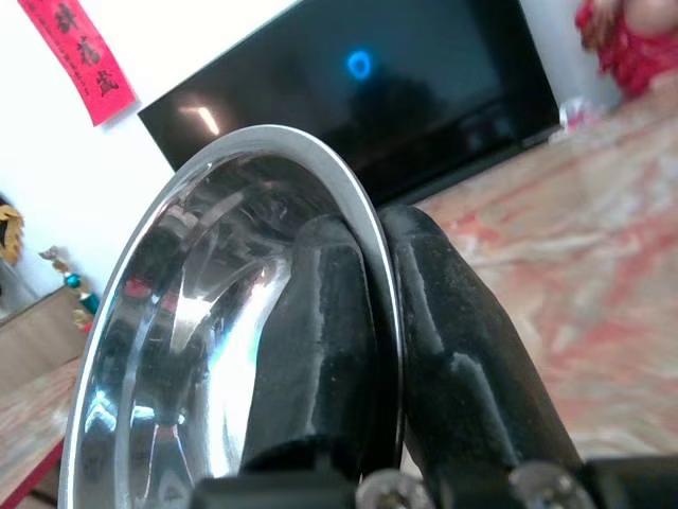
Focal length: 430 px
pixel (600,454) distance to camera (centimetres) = 23
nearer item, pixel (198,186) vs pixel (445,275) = pixel (445,275)
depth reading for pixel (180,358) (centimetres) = 17
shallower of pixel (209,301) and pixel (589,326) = pixel (209,301)
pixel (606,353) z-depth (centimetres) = 28
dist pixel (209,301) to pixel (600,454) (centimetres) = 22
